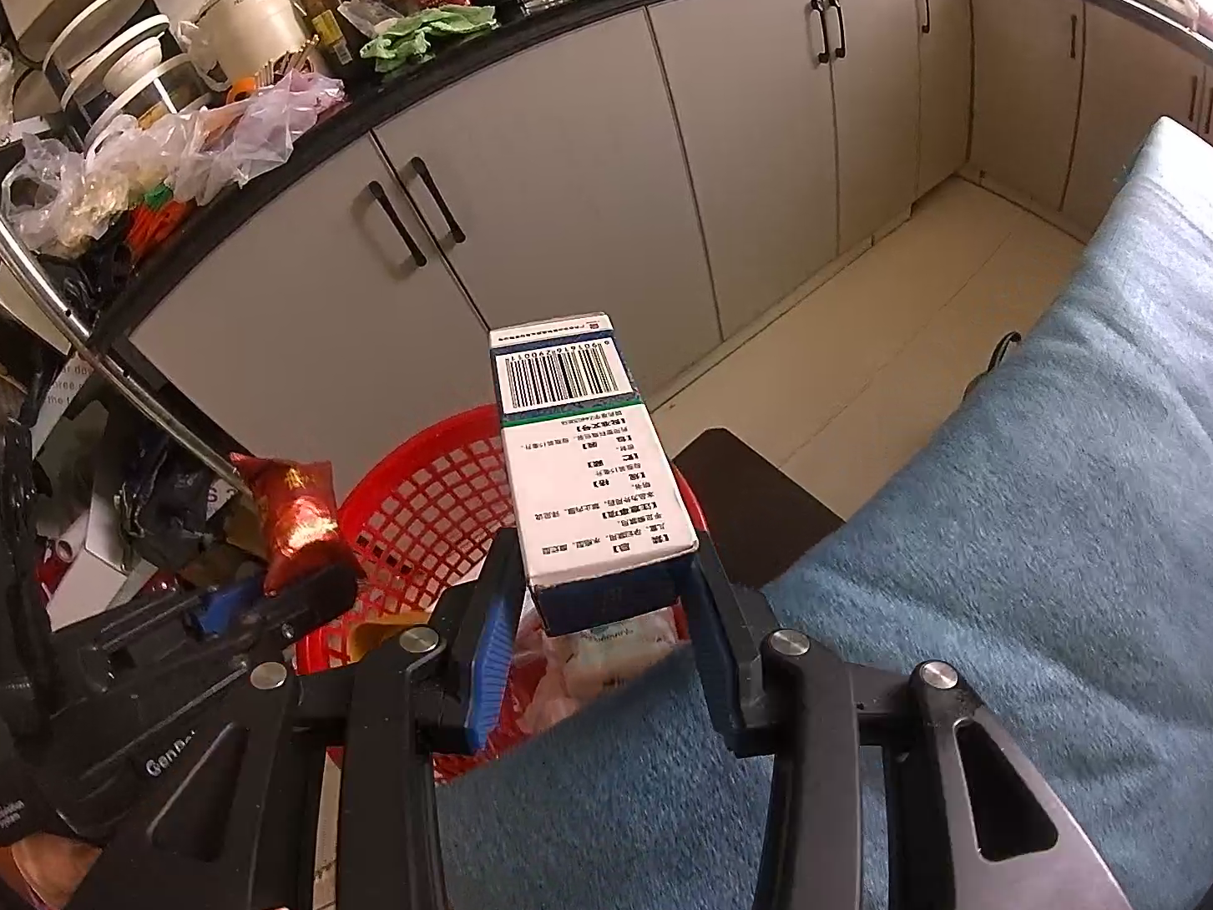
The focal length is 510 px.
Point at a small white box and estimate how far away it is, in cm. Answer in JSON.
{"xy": [604, 520], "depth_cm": 10.4}
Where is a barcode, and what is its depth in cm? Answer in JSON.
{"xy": [563, 373], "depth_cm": 13.0}
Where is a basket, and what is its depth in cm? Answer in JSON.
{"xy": [419, 520], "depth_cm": 28.7}
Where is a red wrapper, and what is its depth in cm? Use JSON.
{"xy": [294, 494], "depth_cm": 16.9}
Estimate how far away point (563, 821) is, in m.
0.088
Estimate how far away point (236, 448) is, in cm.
60.5
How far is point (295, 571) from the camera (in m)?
0.157
